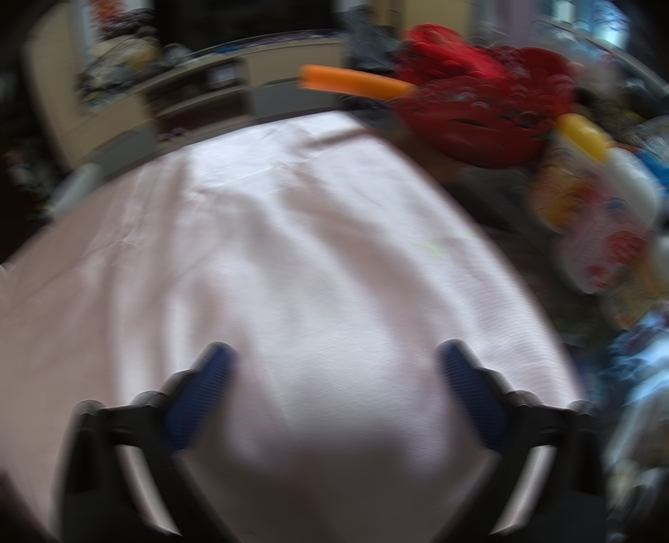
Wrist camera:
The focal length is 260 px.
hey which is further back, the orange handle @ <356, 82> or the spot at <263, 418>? That's the orange handle @ <356, 82>.
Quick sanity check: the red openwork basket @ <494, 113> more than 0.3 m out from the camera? no
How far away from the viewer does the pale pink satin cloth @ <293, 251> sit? Roughly 0.141 m from the viewpoint.
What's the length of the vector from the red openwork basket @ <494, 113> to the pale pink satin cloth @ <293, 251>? Somewhere around 0.183 m.
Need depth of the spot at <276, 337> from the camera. Roughly 0.113 m from the viewpoint.
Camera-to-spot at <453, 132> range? I'd say 0.179 m.
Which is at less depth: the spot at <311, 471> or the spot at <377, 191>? Pretty sure it's the spot at <311, 471>.
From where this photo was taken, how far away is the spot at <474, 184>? Depth: 0.189 m.
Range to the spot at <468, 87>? 0.133 m, roughly.
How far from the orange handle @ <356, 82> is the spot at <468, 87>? Roughly 0.091 m in a straight line.
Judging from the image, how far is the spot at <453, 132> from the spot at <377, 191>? roughly 0.101 m
